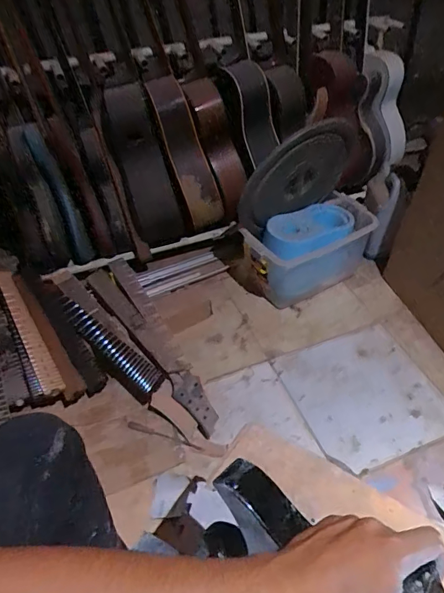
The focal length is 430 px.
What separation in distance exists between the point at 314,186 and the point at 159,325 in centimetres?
68.0

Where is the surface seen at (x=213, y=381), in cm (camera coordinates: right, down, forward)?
(-2.5, 24.4, 124.4)

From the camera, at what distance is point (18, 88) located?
1250mm

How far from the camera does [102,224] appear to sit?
1540mm

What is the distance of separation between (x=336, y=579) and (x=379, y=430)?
89.3 centimetres

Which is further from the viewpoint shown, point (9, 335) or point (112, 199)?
point (112, 199)

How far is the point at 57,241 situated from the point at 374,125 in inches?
48.45

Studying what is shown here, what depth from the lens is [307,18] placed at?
1388mm

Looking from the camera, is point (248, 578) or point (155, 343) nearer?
point (248, 578)

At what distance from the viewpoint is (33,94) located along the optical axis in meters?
1.255

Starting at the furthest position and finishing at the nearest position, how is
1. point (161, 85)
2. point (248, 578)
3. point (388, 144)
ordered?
point (388, 144) → point (161, 85) → point (248, 578)

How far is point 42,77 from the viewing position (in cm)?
127.3

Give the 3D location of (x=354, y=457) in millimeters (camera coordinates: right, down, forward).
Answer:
(333, 404, 1083)

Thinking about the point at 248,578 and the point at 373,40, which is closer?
the point at 248,578

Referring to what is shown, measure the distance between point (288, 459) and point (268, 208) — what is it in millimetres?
895

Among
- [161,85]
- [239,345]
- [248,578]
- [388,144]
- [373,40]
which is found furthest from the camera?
[388,144]

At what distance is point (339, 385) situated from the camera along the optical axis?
1.236 m

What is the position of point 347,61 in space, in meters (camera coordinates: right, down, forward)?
(0.461, -0.861, 1.578)

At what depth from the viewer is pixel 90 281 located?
143.7cm

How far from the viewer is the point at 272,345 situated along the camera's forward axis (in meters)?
1.342

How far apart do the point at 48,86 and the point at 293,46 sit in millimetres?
770

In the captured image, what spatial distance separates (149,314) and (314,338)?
516 millimetres

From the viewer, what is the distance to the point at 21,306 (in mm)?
1298
